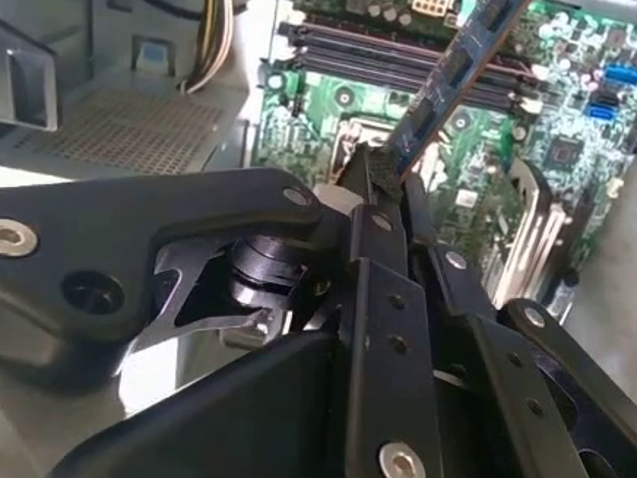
camera to pixel (89, 145) distance pls
Answer in a sentence.
It's 10.5 in away.

camera to pixel (346, 241) distance pls
Answer in a sentence.
It's 4.5 in away.

camera to pixel (618, 88) distance pls
Answer in a sentence.
It's 13.3 in away.

